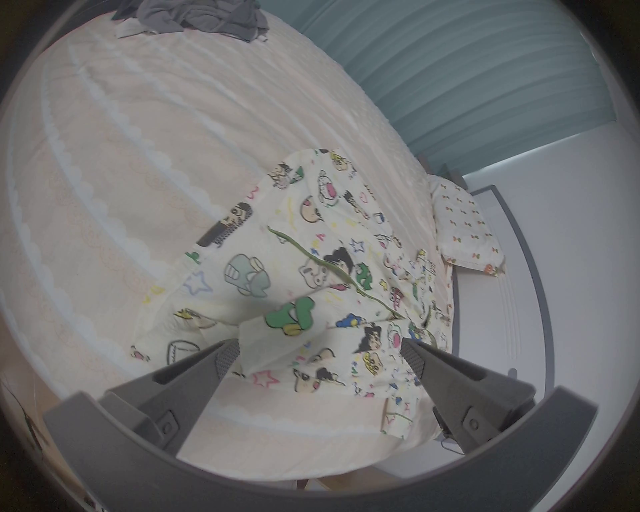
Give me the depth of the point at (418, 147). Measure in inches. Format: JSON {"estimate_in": 46.8}
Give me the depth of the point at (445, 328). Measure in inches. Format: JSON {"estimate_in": 17.3}
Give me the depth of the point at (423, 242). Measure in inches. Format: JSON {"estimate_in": 20.9}
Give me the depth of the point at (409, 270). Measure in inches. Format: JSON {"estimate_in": 14.3}
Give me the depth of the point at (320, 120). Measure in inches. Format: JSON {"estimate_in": 12.2}
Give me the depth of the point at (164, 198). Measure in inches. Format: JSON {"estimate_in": 4.7}
